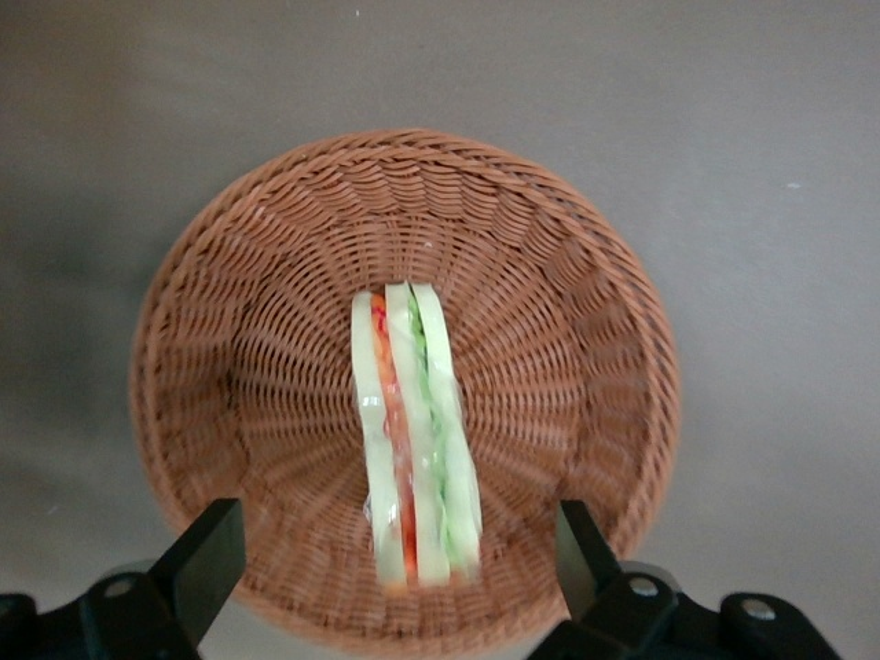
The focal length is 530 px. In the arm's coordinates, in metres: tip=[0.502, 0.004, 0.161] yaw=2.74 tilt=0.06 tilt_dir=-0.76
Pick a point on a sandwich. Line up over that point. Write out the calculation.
Sandwich: at (414, 437)
Where the gripper would land: (426, 425)
Gap right in the image ≈ -0.005 m
Gap up in the image ≈ -0.005 m
Image right, in the arm's axes = (cos(yaw), sin(yaw)) = (cos(2.74), sin(2.74)) = (-0.920, 0.391)
Image up, in the arm's axes = (-sin(yaw), cos(yaw)) = (-0.391, -0.920)
Move = gap right × image right + gap up × image up = -0.005 × (-0.920, 0.391) + (-0.005) × (-0.391, -0.920) = (0.007, 0.003) m
Goal = tip + move = (0.502, 0.004) + (0.007, 0.003) = (0.509, 0.007) m
Length of the move = √(0.007² + 0.003²) = 0.008 m
Lined up already (within 0.02 m)? 0.008 < 0.02, so yes
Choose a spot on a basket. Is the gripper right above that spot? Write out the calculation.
Basket: at (249, 358)
Where the gripper would land: (426, 425)
Gap right in the image ≈ -0.115 m
Gap up in the image ≈ 0.016 m
Image right, in the arm's axes = (cos(yaw), sin(yaw)) = (cos(2.74), sin(2.74)) = (-0.920, 0.391)
Image up, in the arm's axes = (-sin(yaw), cos(yaw)) = (-0.391, -0.920)
Move = gap right × image right + gap up × image up = -0.115 × (-0.920, 0.391) + 0.016 × (-0.391, -0.920) = (0.100, -0.060) m
Goal = tip + move = (0.502, 0.004) + (0.100, -0.060) = (0.602, -0.056) m
Length of the move = √(0.100² + (-0.060)²) = 0.117 m
Lined up (within 0.02 m)? 0.117 ≥ 0.02, so no
